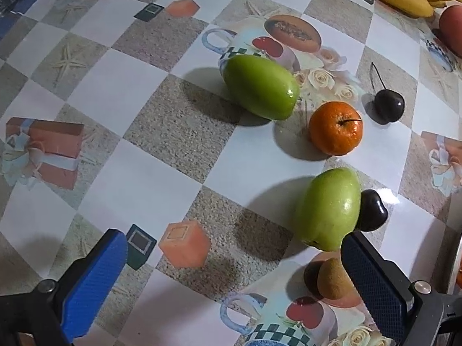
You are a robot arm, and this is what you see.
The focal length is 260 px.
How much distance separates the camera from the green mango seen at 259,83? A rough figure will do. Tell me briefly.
The range from the camera to the green mango seen at 259,83 is 15 cm.

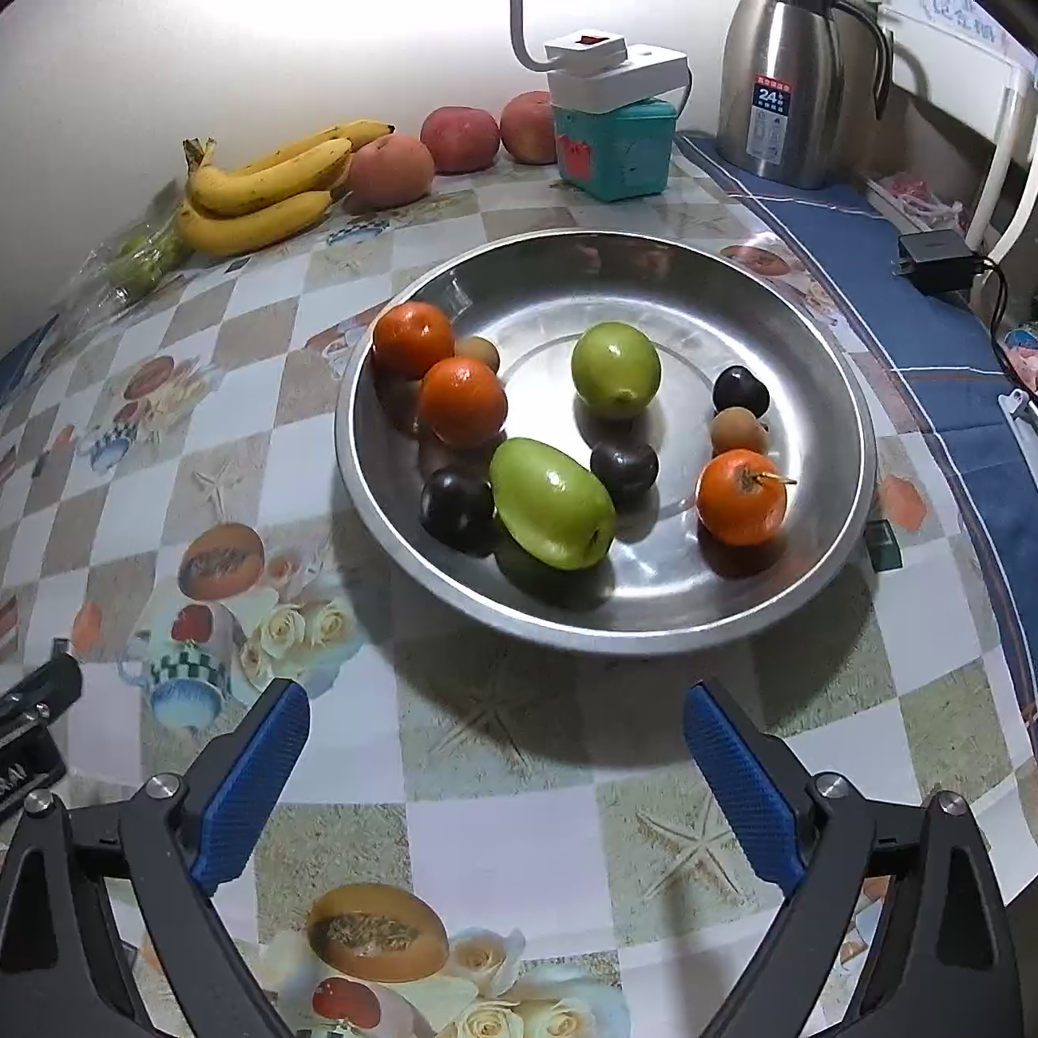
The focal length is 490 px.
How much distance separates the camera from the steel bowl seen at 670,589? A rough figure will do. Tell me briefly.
The range from the camera to the steel bowl seen at 670,589 is 18 cm.

